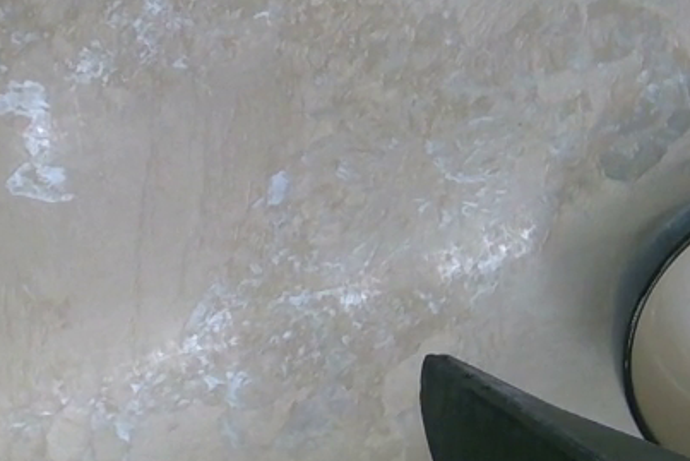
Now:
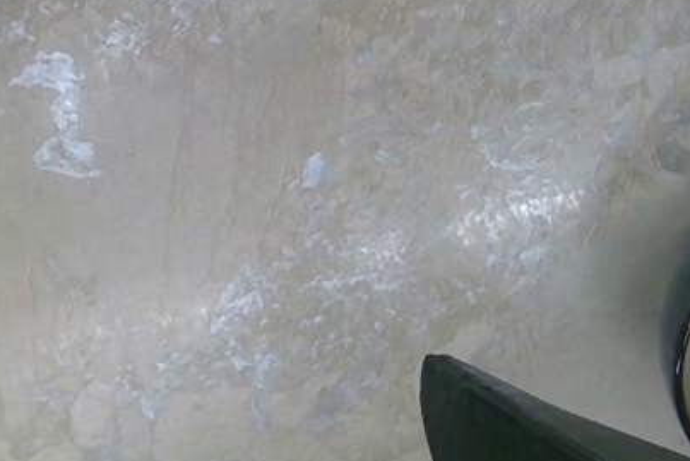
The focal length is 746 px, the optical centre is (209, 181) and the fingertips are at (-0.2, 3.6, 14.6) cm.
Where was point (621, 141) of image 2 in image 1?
[567, 152]
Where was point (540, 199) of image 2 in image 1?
[494, 210]
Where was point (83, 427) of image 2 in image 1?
[58, 453]
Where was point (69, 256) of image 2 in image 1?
[42, 280]
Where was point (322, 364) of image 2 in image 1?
[293, 379]
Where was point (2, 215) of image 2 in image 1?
out of view
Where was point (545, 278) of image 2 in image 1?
[503, 286]
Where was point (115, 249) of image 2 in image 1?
[88, 271]
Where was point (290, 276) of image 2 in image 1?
[258, 293]
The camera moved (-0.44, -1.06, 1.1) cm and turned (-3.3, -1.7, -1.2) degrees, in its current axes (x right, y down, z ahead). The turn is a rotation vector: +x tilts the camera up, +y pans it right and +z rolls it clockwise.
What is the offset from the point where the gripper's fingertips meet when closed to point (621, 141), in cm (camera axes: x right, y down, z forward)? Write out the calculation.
In image 1: (567, 152)
Lens distortion: small
Without the rotation = (567, 152) rotated by (3.3, 1.7, 1.2) degrees = (597, 116)
Disparity in y = 116 − 141 = -25 px
Pixels from centre = 116 − 181 = -65 px
Depth = (focal length × move down − pixels from centre × move ahead) / disparity = (746 × (-1.06) − (-65) × 1.1) / (-25) = (-790.76 − (-71.5)) / (-25) = -719.26 / (-25) = 28.8 cm
Right of the camera ≈ 16.1 cm
Down from the camera ≈ -1.5 cm
Offset = (right, down, depth) − fingertips = (16.1, -1.5, 28.8) − (-0.2, 3.6, 14.6) = (16.3, -5.1, 14.2) cm
Is that point where the fingertips would close? no
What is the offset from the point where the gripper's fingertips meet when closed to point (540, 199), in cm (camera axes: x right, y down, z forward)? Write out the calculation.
In image 1: (494, 210)
Lens distortion: small
Without the rotation = (494, 210) rotated by (3.3, 1.7, 1.2) degrees = (519, 173)
Disparity in y = 173 − 199 = -26 px
Pixels from centre = 173 − 181 = -8 px
Depth = (focal length × move down − pixels from centre × move ahead) / disparity = (746 × (-1.06) − (-8) × 1.1) / (-26) = (-790.76 − (-8.8)) / (-26) = -781.96 / (-26) = 30.1 cm
Right of the camera = (x − centre x) × depth / focal length = (540 − 209) × 30.1 / 746 = 13.4 cm
Down from the camera = (y − centre y) × depth / focal length = (199 − 181) × 30.1 / 746 = 0.7 cm
Offset = (right, down, depth) − fingertips = (13.4, 0.7, 30.1) − (-0.2, 3.6, 14.6) = (13.6, -2.9, 15.5) cm
Is that point where the fingertips would close? no
